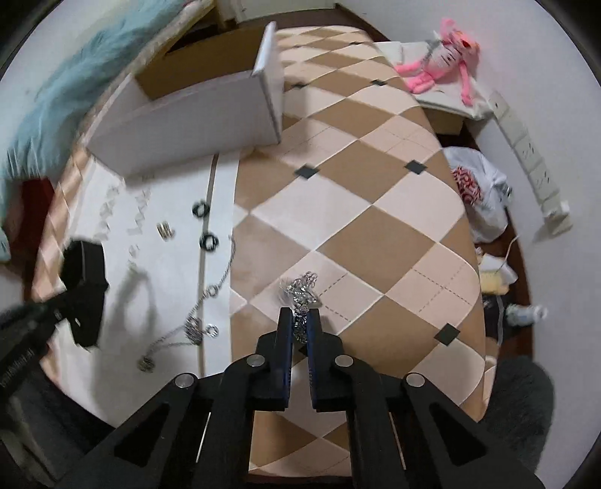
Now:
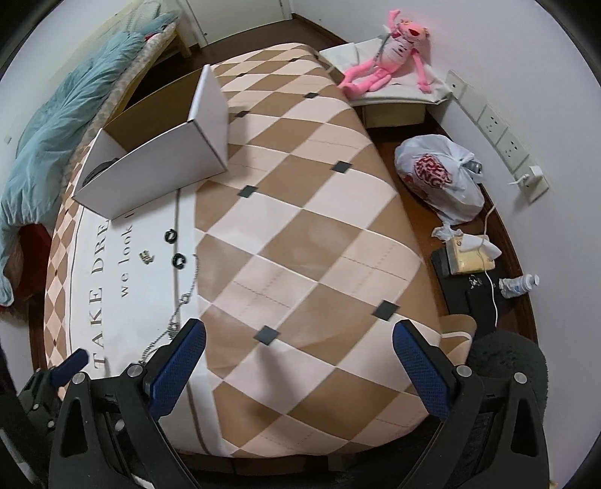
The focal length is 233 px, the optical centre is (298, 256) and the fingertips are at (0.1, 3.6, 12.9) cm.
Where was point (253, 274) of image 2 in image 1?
[308, 274]
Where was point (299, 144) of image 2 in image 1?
[370, 131]
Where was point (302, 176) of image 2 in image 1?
[373, 167]
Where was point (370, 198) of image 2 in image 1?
[444, 209]
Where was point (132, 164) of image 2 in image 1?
[167, 115]
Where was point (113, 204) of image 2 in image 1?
[132, 159]
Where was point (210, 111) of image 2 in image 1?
[273, 70]
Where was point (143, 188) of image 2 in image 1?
[173, 147]
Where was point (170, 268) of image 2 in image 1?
[196, 248]
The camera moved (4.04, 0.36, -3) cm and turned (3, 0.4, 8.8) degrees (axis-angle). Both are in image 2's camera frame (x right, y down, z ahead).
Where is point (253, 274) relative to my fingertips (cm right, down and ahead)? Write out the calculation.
In image 1: (308, 274)
Lens distortion: small
Corrected for the turn = (308, 274) rotated by (-3, -0.4, -8.8) degrees = (310, 285)
Disparity in x = 310 − 253 = 57 px
Pixels from centre = 310 − 298 = 12 px
Depth = (focal length × move right − pixels from centre × move ahead) / disparity = (233 × 4.04 − 12 × (-3)) / 57 = (941.32 − (-36)) / 57 = 977.32 / 57 = 17.1 cm
Right of the camera = (x − centre x) × depth / focal length = (253 − 298) × 17.1 / 233 = -3.3 cm
Down from the camera = (y − centre y) × depth / focal length = (274 − 256) × 17.1 / 233 = 1.3 cm
Offset = (right, down, depth) − fingertips = (-3.3, 1.3, 17.1) − (0.1, 3.6, 12.9) = (-3.4, -2.3, 4.2) cm
Between the fingers? no
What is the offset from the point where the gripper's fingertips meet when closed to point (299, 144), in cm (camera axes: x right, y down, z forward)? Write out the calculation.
In image 1: (370, 131)
Lens distortion: too large to triangulate
Depth ≈ 20.2 cm
Right of the camera ≈ 0.1 cm
Down from the camera ≈ -10.6 cm
Offset = (right, down, depth) − fingertips = (0.1, -10.6, 20.2) − (0.1, 3.6, 12.9) = (0.0, -14.2, 7.3) cm
Between the fingers? no
